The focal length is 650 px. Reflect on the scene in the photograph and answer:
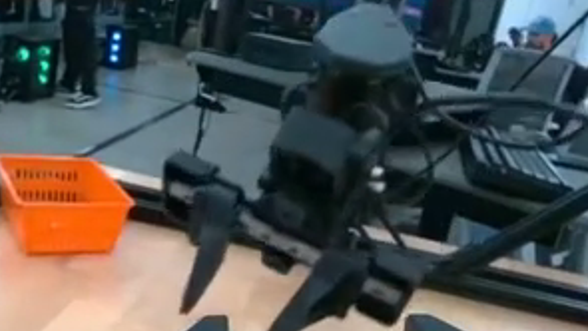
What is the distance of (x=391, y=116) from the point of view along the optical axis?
433mm

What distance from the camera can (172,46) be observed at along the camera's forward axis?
549.3 centimetres

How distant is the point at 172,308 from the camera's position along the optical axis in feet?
1.854

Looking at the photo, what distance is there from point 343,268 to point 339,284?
10 mm

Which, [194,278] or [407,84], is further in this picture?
[407,84]

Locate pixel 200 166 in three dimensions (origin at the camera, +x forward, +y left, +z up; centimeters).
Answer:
(43.4, 6.4, -0.1)

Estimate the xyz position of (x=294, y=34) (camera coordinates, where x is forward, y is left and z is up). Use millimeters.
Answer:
(1295, 2, 253)

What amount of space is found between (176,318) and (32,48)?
4629mm

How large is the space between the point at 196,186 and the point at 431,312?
0.358 metres

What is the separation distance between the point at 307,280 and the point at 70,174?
1.428 ft

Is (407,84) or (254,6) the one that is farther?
(254,6)

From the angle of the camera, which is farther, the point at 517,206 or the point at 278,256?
the point at 517,206

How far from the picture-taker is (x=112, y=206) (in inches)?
24.78

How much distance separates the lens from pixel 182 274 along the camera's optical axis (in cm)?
63.9

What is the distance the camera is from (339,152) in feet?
1.263

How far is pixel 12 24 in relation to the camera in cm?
458.6

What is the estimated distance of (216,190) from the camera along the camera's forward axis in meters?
0.419

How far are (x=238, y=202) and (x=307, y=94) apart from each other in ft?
0.279

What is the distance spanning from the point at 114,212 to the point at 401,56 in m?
0.349

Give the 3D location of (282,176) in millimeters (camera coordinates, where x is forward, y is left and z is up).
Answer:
(420, 8, -8)

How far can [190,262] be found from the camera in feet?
2.203

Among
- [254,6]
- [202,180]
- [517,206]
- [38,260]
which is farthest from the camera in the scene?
[254,6]

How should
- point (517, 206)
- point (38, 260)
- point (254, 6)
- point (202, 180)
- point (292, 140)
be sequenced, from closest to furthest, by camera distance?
point (292, 140)
point (202, 180)
point (38, 260)
point (517, 206)
point (254, 6)
